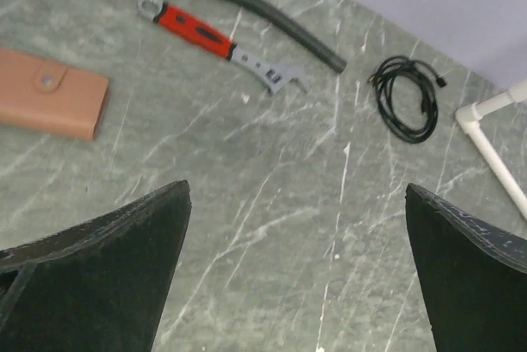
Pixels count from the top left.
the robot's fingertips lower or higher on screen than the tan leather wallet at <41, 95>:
lower
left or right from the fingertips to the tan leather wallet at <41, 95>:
left
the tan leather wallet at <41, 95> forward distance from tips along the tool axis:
7.7 in
